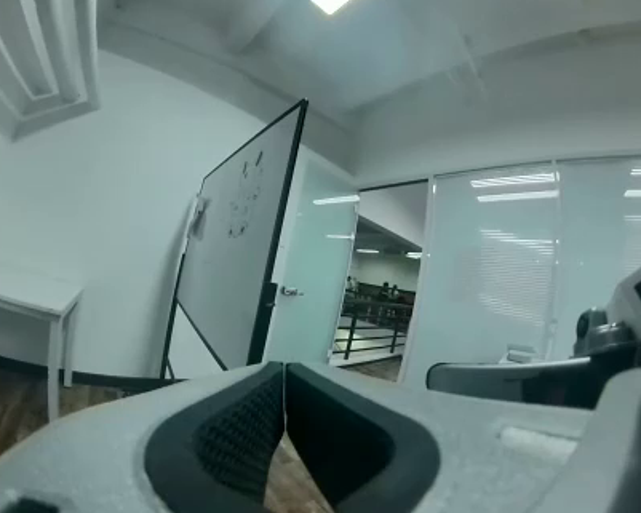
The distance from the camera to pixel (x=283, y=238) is 2.311 metres.
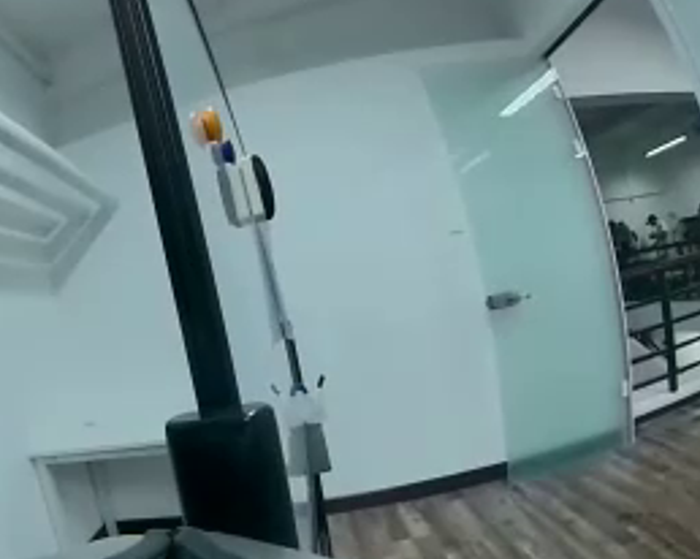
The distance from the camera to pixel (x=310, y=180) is 2.360 metres.
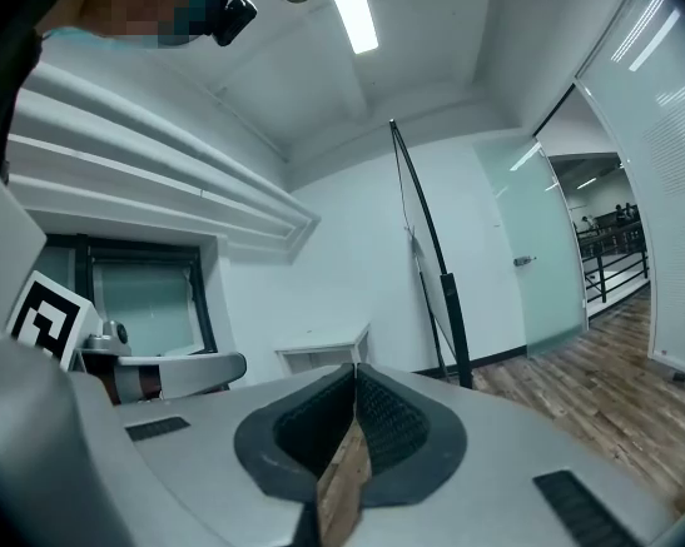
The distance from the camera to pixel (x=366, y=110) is 2.009 metres.
